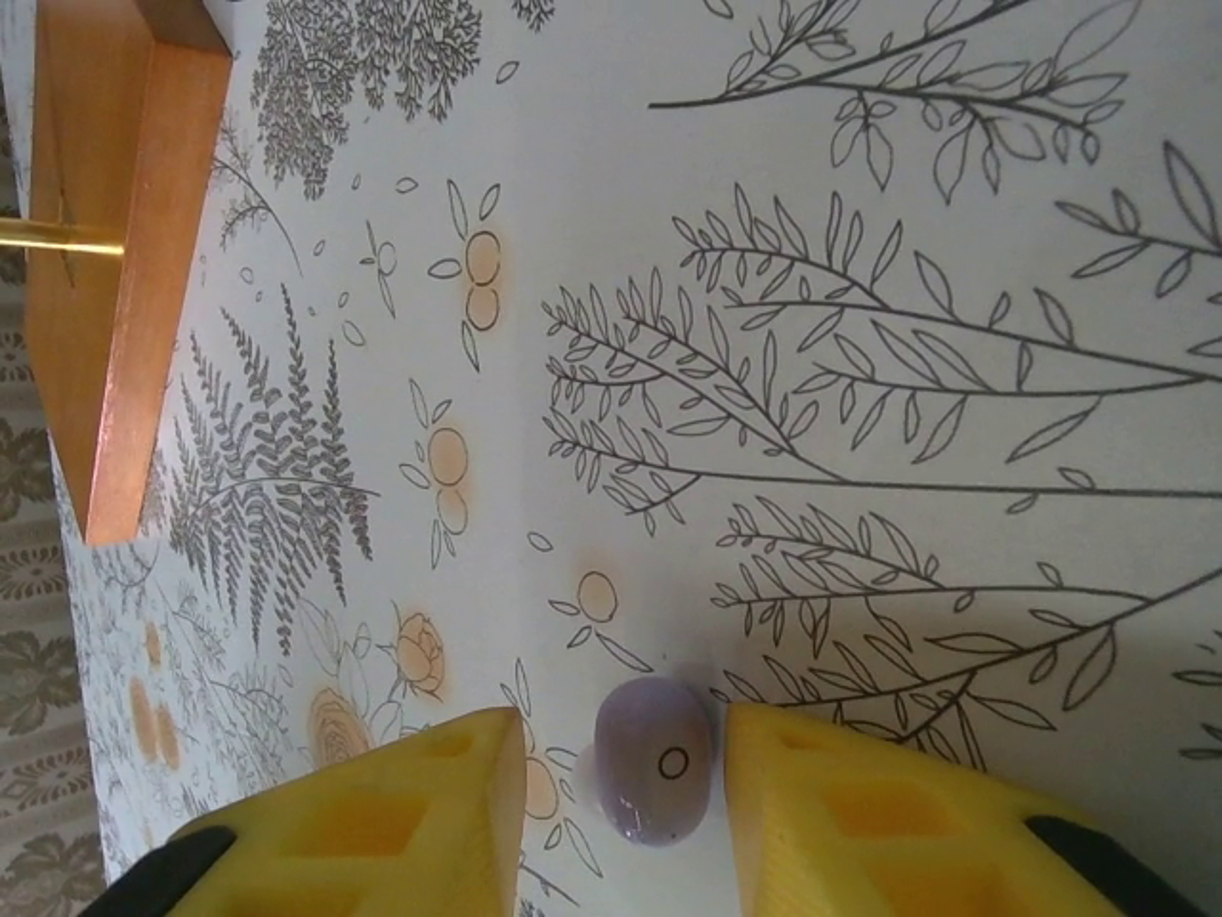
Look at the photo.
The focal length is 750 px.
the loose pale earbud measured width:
1.5cm
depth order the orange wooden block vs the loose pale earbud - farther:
the orange wooden block
